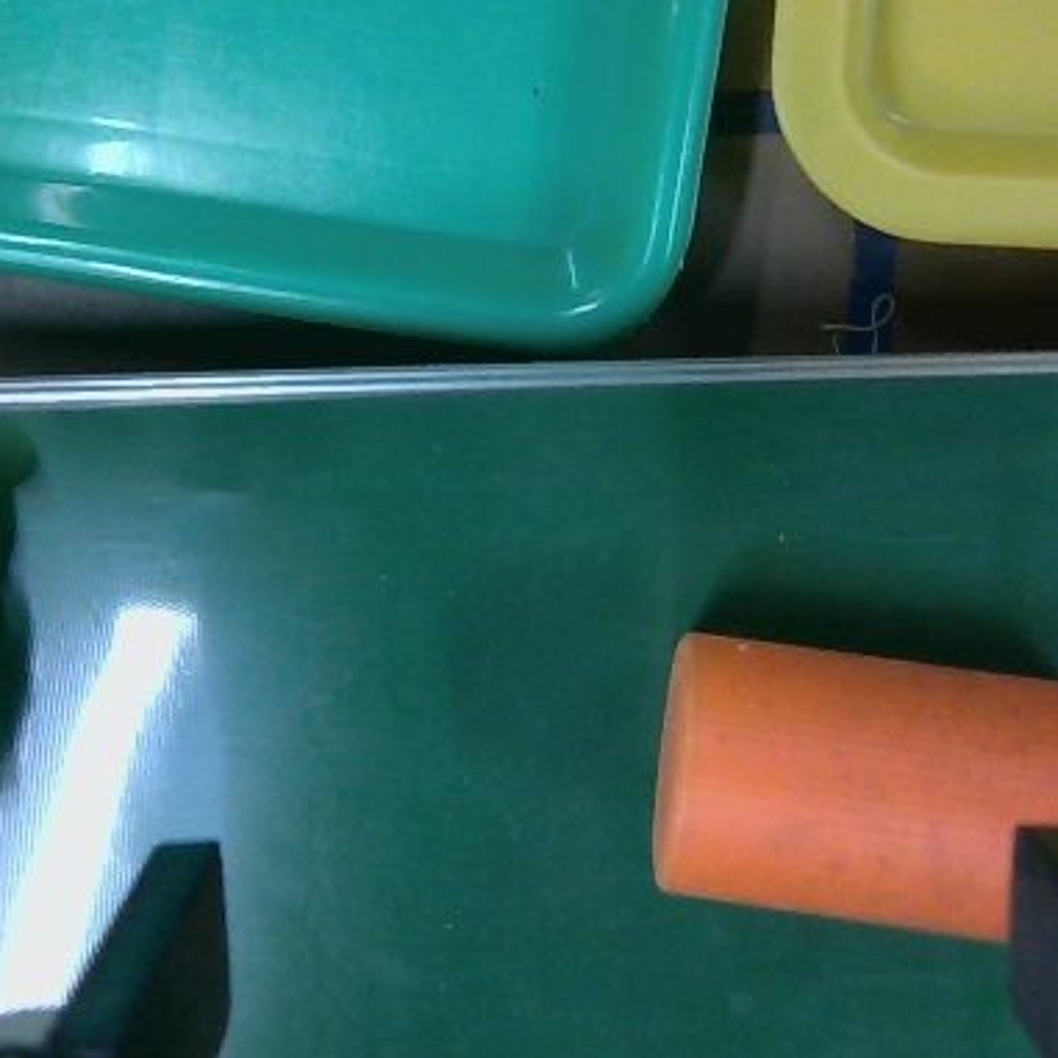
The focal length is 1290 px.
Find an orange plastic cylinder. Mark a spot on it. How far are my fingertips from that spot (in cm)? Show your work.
Where the fingertips would meet: at (608, 862), depth: about 16.0 cm
Orange plastic cylinder: at (831, 784), depth: about 22.0 cm
Ahead = object depth - fingertip depth = 22.0 - 16.0 = 6.0 cm
Right of the fingertips: about 4.2 cm
Down from the fingertips: about 0.8 cm
Straight-line distance = sqrt(ahead^2 + right^2 + down^2) = sqrt(6.0^2 + 4.2^2 + 0.8^2) = 7.4 cm
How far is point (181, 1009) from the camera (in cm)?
12.7
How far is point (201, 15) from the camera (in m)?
0.295
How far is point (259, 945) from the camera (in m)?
0.261
